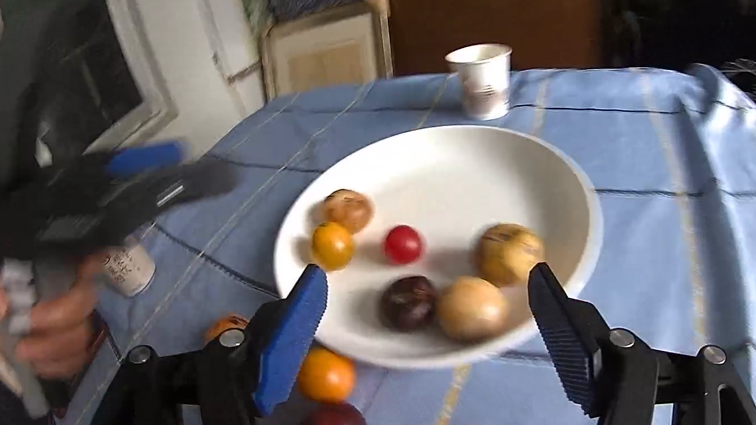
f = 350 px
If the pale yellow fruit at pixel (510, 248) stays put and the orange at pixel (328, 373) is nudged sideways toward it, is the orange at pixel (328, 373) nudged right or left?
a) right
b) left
a
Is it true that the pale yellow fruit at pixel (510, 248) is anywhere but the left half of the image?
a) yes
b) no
a
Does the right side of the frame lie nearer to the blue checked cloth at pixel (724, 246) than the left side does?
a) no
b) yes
b
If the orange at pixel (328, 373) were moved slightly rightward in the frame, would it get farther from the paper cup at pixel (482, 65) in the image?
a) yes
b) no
b
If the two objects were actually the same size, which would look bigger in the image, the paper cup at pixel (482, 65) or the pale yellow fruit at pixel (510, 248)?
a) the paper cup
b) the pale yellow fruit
b
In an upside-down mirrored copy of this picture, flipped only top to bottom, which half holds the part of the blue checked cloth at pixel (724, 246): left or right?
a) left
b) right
b
